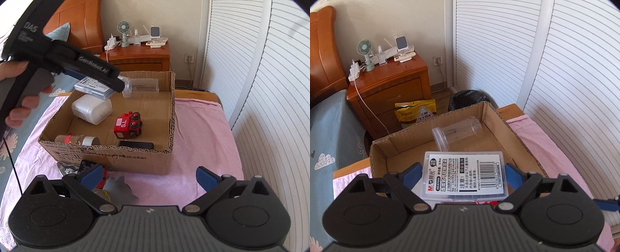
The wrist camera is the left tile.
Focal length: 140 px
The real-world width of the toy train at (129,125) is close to 5.5 centimeters.
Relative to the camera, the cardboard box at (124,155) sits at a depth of 20.5 centimeters.
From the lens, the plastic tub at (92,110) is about 28.3 centimeters away.
